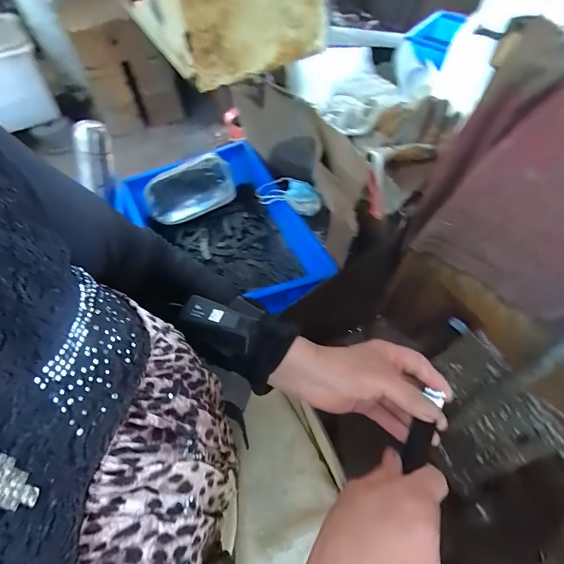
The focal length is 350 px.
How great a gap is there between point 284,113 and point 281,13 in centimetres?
15.1

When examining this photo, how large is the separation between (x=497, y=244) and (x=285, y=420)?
0.341 meters

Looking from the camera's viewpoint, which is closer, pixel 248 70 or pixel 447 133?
pixel 248 70

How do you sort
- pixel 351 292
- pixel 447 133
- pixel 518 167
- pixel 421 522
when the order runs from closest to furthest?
1. pixel 421 522
2. pixel 518 167
3. pixel 447 133
4. pixel 351 292

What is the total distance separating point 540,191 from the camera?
1.144ft

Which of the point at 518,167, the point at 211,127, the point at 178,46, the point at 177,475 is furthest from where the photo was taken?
the point at 211,127

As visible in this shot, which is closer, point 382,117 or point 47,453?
point 47,453

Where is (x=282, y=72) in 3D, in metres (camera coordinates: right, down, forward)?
(0.001, -0.353, 0.584)

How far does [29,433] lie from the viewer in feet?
0.508

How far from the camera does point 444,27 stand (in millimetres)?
770

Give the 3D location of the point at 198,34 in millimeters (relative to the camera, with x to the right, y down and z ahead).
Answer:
(-89, -264, 369)

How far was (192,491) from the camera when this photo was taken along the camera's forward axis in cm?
19.3

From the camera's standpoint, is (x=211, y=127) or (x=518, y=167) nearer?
(x=518, y=167)

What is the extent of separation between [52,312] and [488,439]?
1.610ft

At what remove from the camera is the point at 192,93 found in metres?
1.771

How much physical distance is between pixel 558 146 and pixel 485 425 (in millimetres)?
328

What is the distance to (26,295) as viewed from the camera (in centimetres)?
17.0

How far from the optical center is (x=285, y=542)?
0.447m

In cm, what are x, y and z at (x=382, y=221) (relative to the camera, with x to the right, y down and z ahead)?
(15.1, -9.1, 51.8)

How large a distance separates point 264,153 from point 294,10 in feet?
1.076

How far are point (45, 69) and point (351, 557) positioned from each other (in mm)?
2471

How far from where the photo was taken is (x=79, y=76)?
5.975ft

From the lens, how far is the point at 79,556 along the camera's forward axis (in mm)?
147
